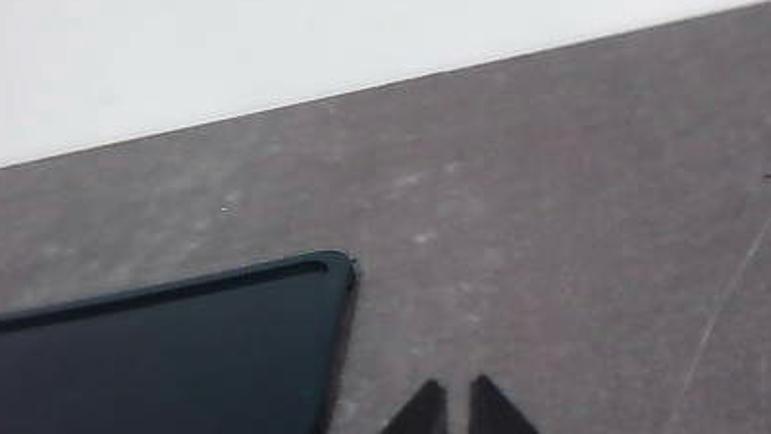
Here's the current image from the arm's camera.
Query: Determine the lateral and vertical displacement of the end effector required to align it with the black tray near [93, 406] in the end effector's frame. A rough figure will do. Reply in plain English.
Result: The gripper should go 17 cm to the left and 16 cm down.
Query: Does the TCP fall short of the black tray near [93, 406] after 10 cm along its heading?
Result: yes
